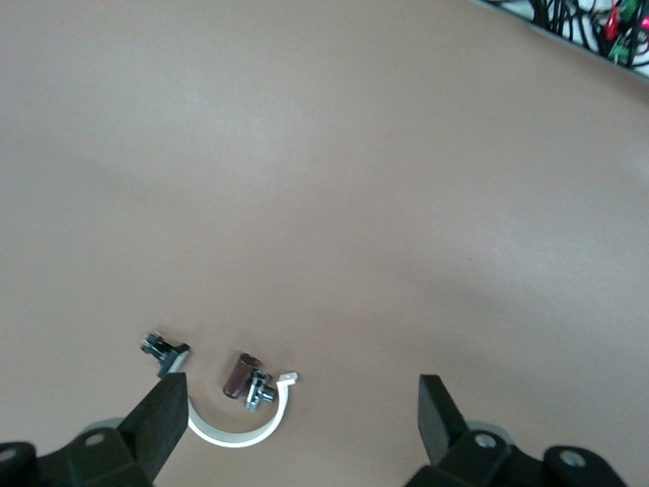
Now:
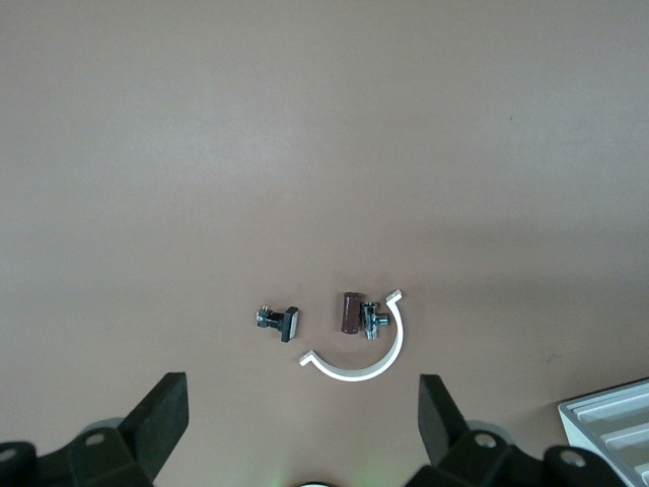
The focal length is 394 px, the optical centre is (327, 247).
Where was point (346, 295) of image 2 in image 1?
[242, 357]
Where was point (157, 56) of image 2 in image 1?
[154, 37]
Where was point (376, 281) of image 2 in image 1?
[278, 355]
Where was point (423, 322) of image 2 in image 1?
[307, 412]
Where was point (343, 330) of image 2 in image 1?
[224, 389]
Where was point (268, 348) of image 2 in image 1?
[143, 376]
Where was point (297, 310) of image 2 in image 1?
[188, 350]
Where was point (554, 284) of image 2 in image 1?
hidden
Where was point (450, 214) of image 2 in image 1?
[376, 322]
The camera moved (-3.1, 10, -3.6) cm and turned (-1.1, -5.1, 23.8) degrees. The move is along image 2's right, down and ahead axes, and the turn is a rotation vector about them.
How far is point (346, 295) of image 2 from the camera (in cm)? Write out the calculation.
Match in image 1: (242, 357)
Lens distortion: small
With the camera's turn undone = (242, 357) rotated by (1.1, 5.1, -23.8) degrees = (326, 365)
Disparity in y = 365 - 295 = 70 px
Pixels from centre = 365 - 247 = 118 px
Depth = (focal length · move down - pixels from centre · move ahead) / disparity = (394 · 10 - 118 · (-3.6)) / 70 = (3940 - (-424.8)) / 70 = 4364.8 / 70 = 62.4 cm
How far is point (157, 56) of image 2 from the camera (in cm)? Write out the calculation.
Match in image 1: (154, 37)
Lens distortion: small
With the camera's turn undone = (154, 37) rotated by (1.1, 5.1, -23.8) degrees = (124, 115)
Disparity in y = 115 - 56 = 59 px
Pixels from centre = 115 - 247 = -132 px
Depth = (focal length · move down - pixels from centre · move ahead) / disparity = (394 · 10 - (-132) · (-3.6)) / 59 = (3940 - 475.2) / 59 = 3464.8 / 59 = 58.7 cm
